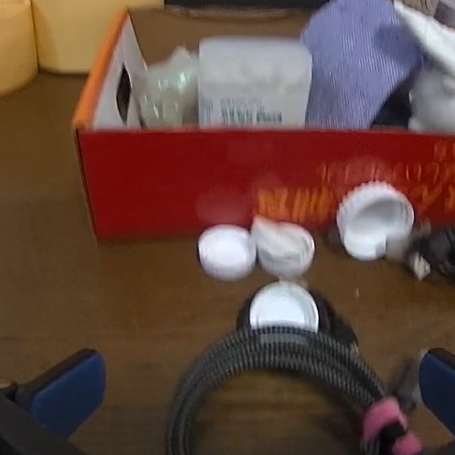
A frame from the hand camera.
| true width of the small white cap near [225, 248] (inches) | 1.1 |
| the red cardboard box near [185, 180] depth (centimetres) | 24.2 |
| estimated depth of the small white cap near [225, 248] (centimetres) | 25.2 |
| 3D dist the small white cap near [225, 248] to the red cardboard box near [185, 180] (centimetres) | 4.0 |
